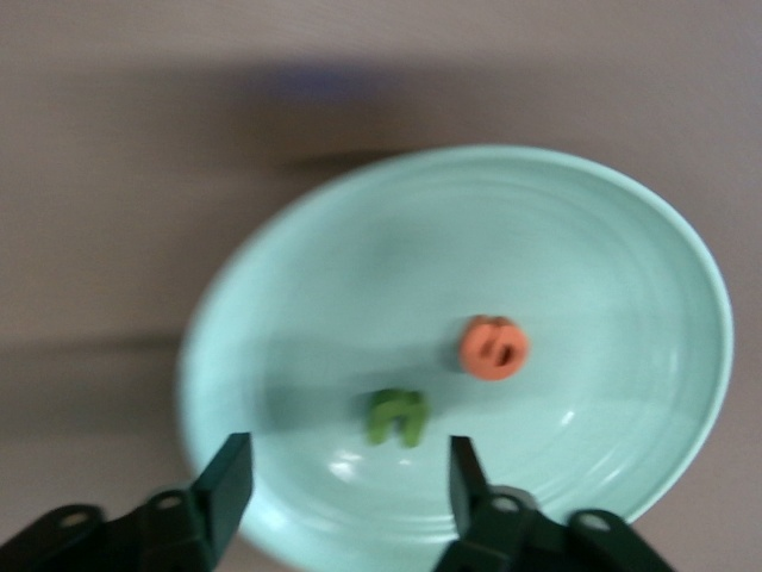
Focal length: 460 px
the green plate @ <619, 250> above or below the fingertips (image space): Above.
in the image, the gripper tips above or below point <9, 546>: Above.
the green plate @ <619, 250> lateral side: Right.
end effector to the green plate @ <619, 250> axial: 0.6 centimeters.
